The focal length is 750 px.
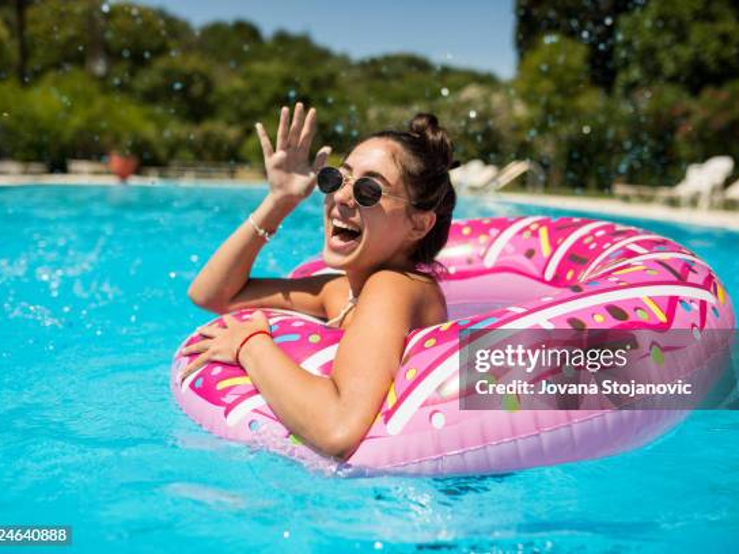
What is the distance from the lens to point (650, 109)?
1791 centimetres

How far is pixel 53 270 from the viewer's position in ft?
21.4

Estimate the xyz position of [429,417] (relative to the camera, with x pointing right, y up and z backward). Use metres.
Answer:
(0.19, -0.44, -2.31)

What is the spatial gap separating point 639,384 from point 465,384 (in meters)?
0.60

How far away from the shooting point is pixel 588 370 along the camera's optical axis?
2359mm

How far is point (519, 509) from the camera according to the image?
7.60 ft

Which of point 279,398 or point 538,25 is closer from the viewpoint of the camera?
point 279,398

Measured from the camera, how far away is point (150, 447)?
9.00 feet

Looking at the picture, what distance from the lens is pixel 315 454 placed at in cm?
237

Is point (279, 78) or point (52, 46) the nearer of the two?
point (279, 78)

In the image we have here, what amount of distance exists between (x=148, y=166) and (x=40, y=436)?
23807 mm

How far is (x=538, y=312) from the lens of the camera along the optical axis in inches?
97.2

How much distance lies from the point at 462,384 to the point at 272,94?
37.5 metres

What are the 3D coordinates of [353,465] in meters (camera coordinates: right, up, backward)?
(-0.05, -0.59, -2.33)

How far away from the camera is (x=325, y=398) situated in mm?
2214

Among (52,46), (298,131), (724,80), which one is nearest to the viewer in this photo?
(298,131)

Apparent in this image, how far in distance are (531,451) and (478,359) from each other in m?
0.35

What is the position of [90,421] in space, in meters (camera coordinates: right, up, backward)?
(-1.13, -0.59, -3.05)

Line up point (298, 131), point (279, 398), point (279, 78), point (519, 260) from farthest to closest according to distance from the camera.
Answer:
point (279, 78), point (519, 260), point (298, 131), point (279, 398)

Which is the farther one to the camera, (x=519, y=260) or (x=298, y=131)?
(x=519, y=260)

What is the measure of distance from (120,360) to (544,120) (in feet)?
62.6

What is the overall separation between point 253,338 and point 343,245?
44 centimetres

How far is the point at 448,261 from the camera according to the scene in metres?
4.31
